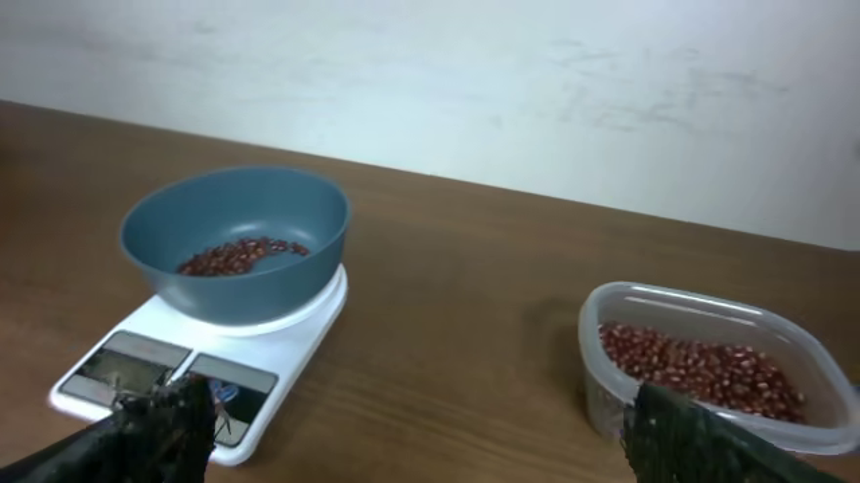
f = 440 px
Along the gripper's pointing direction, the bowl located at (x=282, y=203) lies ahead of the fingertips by 13 in.
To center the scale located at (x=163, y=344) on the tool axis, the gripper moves 8 in left and 5 in down.
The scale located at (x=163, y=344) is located 12 in from the end effector's fingertips.
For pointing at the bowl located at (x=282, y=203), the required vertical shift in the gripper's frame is down.
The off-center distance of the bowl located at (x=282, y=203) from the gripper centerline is 6 in left.
